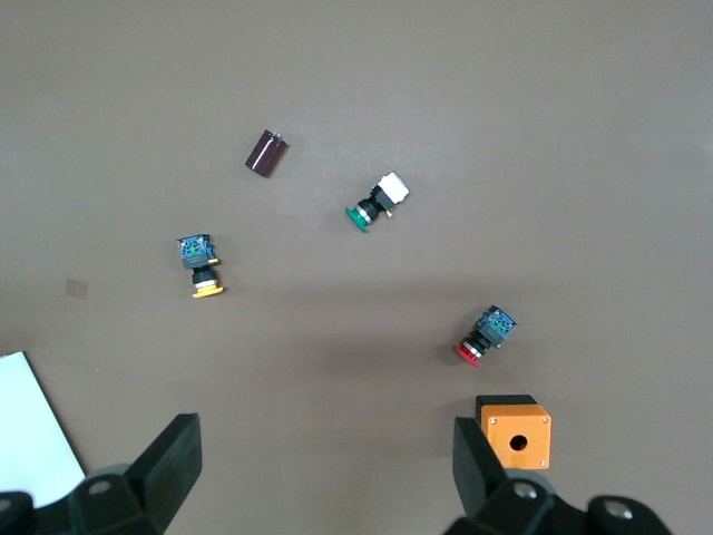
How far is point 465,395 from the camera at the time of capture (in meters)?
0.58

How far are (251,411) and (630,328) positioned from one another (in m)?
0.52

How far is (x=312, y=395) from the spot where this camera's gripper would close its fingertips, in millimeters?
445

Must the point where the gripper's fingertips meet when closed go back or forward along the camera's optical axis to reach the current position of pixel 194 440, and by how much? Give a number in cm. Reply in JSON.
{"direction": "back", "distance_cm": 2.0}

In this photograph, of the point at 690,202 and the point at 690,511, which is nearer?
the point at 690,202

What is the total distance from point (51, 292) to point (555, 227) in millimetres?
676

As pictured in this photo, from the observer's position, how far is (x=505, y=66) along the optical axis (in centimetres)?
52.7

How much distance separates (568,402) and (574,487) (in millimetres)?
126

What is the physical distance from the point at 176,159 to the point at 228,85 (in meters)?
0.12

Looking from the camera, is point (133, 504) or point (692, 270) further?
point (692, 270)

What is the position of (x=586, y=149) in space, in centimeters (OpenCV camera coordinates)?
(28.6, -15.0, 53.9)

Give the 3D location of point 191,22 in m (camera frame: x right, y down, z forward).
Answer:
(-0.209, -0.306, 0.529)

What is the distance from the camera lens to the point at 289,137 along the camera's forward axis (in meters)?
0.55

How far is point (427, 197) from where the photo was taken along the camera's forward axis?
1.809ft

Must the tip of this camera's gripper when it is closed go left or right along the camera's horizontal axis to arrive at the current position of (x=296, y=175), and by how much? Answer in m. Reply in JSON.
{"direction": "left", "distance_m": 0.069}

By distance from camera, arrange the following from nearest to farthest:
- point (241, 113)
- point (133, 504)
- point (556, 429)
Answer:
point (133, 504) < point (241, 113) < point (556, 429)

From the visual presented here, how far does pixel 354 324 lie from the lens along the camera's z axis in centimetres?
57.6

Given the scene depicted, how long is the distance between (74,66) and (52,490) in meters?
0.55

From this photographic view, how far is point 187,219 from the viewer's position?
0.56m

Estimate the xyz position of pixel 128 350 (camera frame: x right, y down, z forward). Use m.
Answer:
(-0.317, 0.112, 0.588)

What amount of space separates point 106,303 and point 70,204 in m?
0.14

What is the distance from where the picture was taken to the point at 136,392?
596 millimetres

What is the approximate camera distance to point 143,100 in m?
0.54

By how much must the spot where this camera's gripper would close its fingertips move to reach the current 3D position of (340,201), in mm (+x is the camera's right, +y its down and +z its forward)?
(-14, -147, 391)

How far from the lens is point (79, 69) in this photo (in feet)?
1.77

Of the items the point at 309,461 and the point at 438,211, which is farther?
the point at 309,461

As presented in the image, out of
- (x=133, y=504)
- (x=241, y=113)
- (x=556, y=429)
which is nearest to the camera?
(x=133, y=504)
